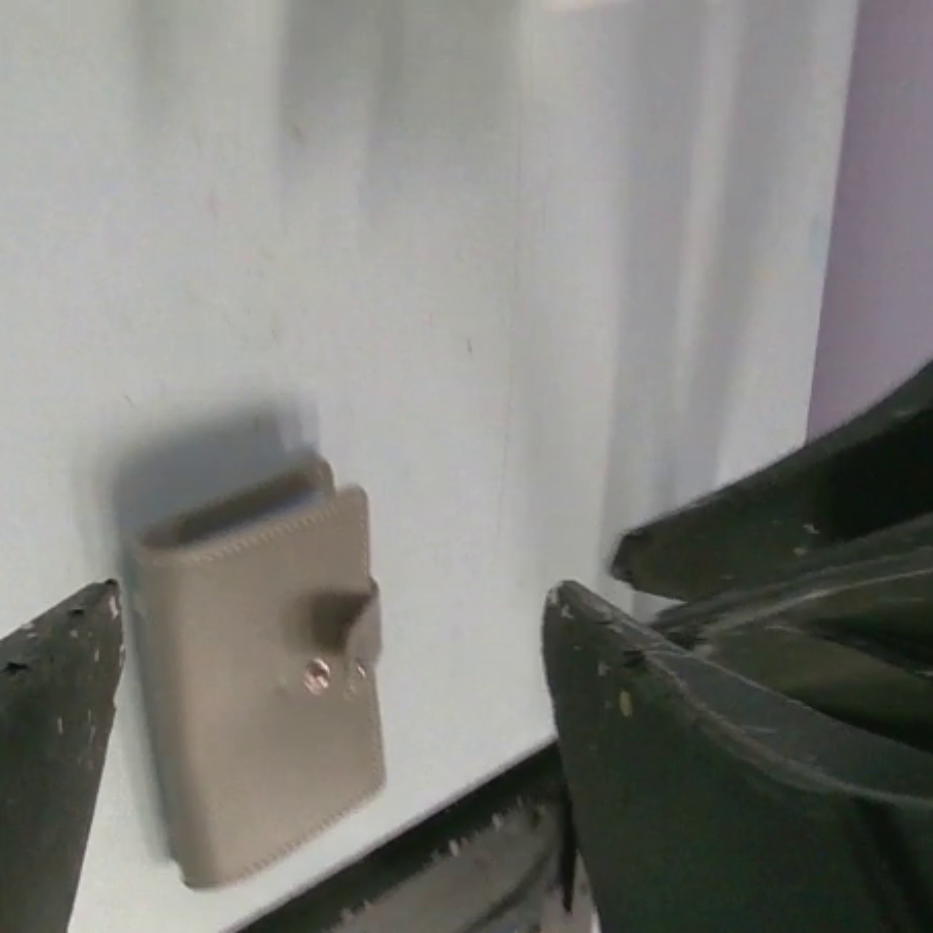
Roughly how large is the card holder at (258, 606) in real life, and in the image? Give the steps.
True size ≈ 10.8 cm
Edge pixels: (243, 492), (288, 851)
Size in pixels = √((288 - 243)² + (851 - 492)²) = 362 px
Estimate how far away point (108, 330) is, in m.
0.21
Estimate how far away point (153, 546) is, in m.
0.22
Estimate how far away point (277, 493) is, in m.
0.26
